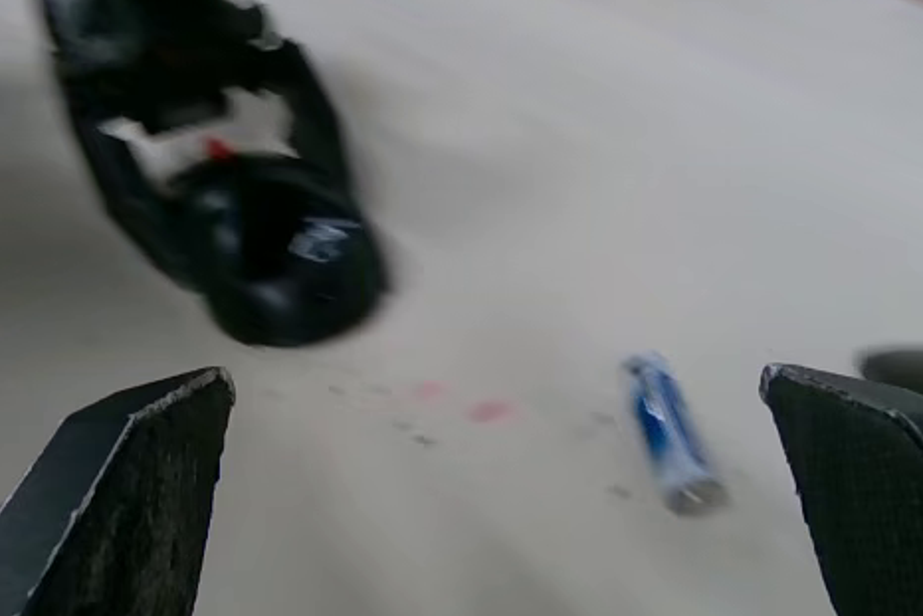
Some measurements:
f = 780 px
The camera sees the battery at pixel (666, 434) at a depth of 20.0 cm.
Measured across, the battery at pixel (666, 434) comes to 1.4 cm.
